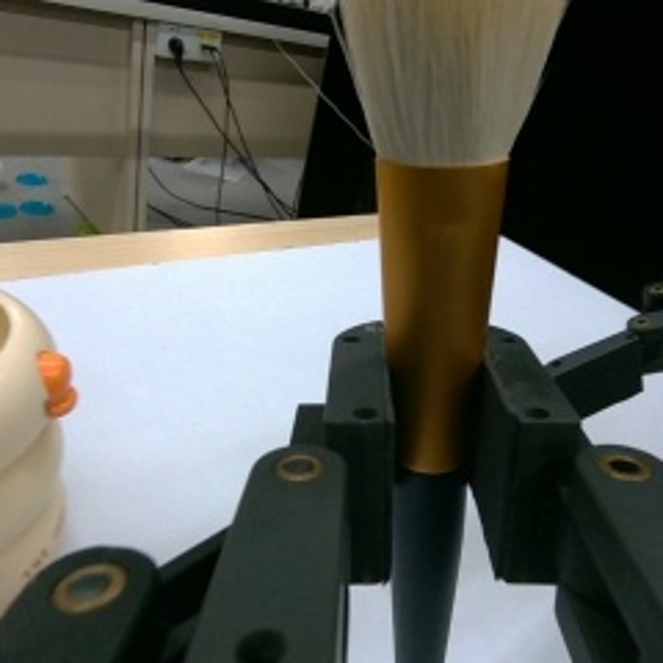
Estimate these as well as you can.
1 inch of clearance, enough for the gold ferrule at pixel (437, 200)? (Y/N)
Y.
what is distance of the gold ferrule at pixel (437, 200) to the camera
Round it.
3 inches.
